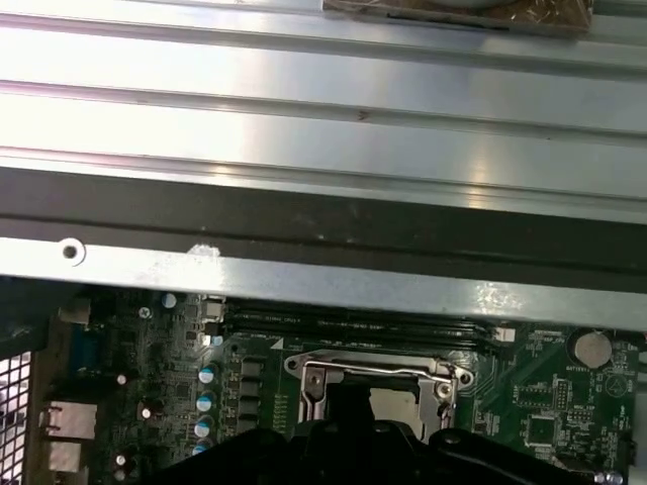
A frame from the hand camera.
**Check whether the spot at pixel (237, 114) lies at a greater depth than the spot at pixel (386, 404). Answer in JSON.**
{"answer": true}

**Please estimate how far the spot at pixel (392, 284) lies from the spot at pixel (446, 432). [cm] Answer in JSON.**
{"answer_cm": 6.4}

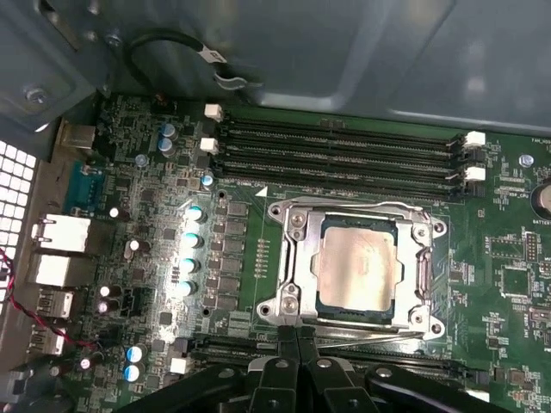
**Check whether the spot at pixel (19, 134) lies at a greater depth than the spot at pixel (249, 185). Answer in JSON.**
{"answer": false}

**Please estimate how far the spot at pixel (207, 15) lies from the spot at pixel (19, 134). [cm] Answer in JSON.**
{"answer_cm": 9.8}

